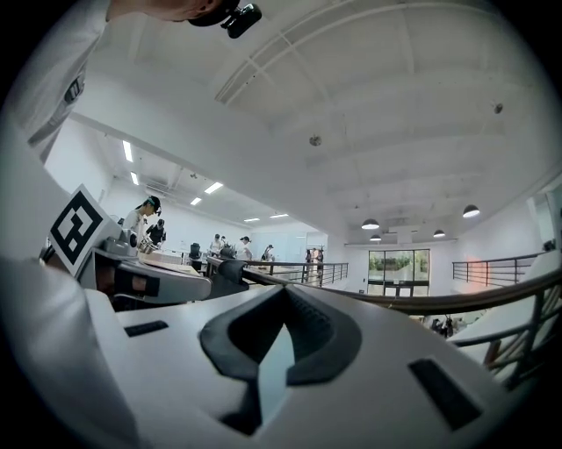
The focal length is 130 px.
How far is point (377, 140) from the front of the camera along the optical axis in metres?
2.321

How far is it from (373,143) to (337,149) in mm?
854

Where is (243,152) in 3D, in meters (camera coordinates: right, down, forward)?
(-0.736, -1.219, 2.105)

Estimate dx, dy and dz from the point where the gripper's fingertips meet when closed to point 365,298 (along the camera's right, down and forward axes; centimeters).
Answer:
(37.9, 30.6, 40.6)

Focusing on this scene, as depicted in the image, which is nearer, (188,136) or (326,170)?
(188,136)

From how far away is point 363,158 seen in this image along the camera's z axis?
291.1 cm

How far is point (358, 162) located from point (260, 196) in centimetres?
271.9

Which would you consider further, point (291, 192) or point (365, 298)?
point (291, 192)

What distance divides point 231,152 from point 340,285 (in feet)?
21.196

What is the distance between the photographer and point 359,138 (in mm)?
2391

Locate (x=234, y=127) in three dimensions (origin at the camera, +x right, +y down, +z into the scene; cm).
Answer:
(-88.8, -161.8, 190.9)

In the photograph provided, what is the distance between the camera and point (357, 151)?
9.026 feet

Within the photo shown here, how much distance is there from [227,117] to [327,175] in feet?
10.078

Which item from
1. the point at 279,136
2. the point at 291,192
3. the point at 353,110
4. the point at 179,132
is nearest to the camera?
the point at 179,132

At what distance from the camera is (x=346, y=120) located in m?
2.063

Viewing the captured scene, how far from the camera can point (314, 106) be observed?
189.1 cm

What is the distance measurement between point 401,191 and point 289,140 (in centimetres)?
406.3

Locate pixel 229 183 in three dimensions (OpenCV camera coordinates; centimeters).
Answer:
(-90.5, -61.4, 200.0)

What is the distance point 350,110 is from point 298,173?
6.271 ft

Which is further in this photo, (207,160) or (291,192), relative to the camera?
(291,192)

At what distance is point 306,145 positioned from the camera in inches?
113.82

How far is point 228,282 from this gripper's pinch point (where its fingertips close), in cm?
108.1

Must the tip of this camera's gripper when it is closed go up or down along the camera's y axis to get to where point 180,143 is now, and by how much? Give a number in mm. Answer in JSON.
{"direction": "up", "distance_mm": 1077}

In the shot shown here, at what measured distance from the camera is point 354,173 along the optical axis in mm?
3511

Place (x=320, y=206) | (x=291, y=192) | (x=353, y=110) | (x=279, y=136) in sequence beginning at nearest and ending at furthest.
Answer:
(x=353, y=110) → (x=279, y=136) → (x=291, y=192) → (x=320, y=206)

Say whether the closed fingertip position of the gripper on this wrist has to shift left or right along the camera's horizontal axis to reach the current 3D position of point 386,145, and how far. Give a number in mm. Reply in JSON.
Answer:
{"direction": "right", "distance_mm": 2310}

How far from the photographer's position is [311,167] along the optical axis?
11.880 feet
